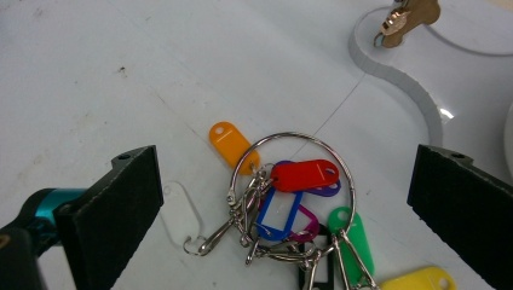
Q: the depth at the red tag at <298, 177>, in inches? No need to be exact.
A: The depth is 7 in.
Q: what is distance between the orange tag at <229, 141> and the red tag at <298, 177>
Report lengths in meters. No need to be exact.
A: 0.06 m or so.
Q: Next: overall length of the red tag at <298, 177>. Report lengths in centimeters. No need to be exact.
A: Estimated 5 cm.
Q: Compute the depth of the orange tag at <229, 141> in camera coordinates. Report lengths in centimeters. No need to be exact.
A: The orange tag at <229, 141> sits about 20 cm away.
